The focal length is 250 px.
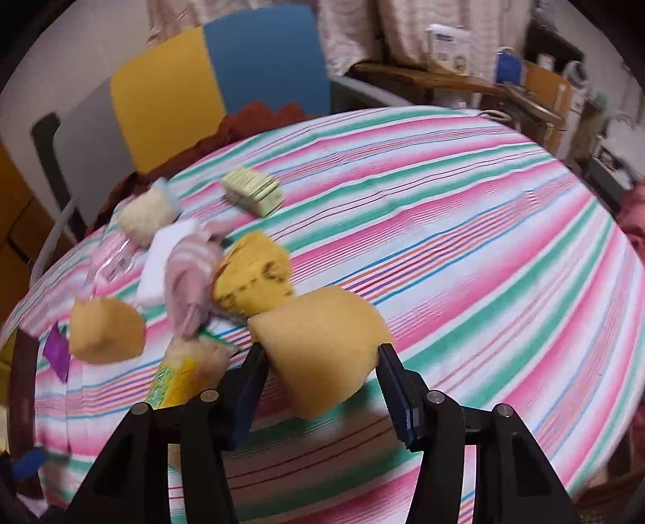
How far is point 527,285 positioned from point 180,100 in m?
0.963

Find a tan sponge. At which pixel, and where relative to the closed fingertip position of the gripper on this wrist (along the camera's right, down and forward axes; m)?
(319, 347), offset (-0.002, -0.008, -0.021)

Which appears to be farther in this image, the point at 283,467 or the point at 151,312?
the point at 151,312

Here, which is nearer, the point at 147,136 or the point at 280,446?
the point at 280,446

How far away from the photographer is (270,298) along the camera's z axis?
145 mm

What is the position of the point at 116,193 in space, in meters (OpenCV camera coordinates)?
(-0.536, -0.234, 0.454)

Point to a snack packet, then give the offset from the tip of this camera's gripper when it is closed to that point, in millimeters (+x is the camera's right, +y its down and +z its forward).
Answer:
(177, 375), offset (-96, 25, 8)

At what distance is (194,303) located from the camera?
14.1 cm

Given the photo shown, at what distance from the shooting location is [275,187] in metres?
0.229

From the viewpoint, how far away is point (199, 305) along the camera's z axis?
0.470 feet

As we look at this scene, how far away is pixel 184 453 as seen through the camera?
0.047 metres

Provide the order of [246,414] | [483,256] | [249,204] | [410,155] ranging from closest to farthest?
[246,414] < [483,256] < [249,204] < [410,155]

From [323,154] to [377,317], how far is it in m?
0.255

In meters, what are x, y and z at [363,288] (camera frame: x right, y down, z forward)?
(0.032, 0.005, 0.185)

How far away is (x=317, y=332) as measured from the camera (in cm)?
11.1

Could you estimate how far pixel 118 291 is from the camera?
0.693ft

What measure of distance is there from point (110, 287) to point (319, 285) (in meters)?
0.249

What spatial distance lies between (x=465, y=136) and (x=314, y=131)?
25.6cm

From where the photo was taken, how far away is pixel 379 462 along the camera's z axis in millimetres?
113
